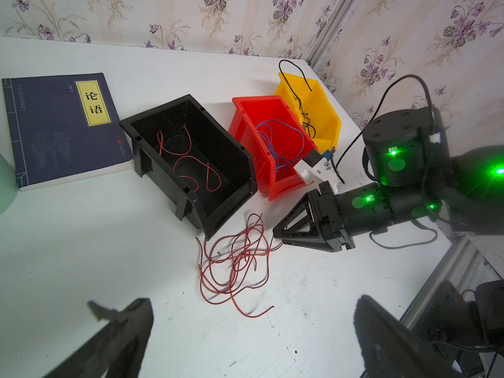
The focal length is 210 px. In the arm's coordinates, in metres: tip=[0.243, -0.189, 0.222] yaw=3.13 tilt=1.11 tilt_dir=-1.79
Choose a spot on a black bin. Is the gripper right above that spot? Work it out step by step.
Black bin: at (156, 112)
Where the gripper would land: (188, 328)
Offset right in the image ≈ -0.096 m
Offset up in the image ≈ 0.241 m
Image right, in the arm's axes = (cos(yaw), sin(yaw)) = (cos(3.13), sin(3.13)) = (-1.000, 0.012)
Image up, in the arm's axes = (-sin(yaw), cos(yaw)) = (-0.012, -1.000)
Move = offset right × image right + offset up × image up = -0.096 × (-1.000, 0.012) + 0.241 × (-0.012, -1.000) = (0.093, -0.242) m
Target = tip + move = (0.243, -0.189) + (0.093, -0.242) = (0.336, -0.431) m
Distance to move = √(0.093² + (-0.242)²) = 0.259 m
Lined up (within 0.02 m)? 0.259 ≥ 0.02, so no
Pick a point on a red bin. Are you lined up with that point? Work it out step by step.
Red bin: at (257, 101)
Where the gripper would land: (188, 328)
Offset right in the image ≈ 0.062 m
Offset up in the image ≈ 0.347 m
Image right, in the arm's axes = (cos(yaw), sin(yaw)) = (cos(3.13), sin(3.13)) = (-1.000, 0.012)
Image up, in the arm's axes = (-sin(yaw), cos(yaw)) = (-0.012, -1.000)
Move = offset right × image right + offset up × image up = 0.062 × (-1.000, 0.012) + 0.347 × (-0.012, -1.000) = (-0.066, -0.346) m
Target = tip + move = (0.243, -0.189) + (-0.066, -0.346) = (0.177, -0.535) m
Distance to move = √((-0.066)² + (-0.346)²) = 0.352 m
Lined up (within 0.02 m)? 0.352 ≥ 0.02, so no
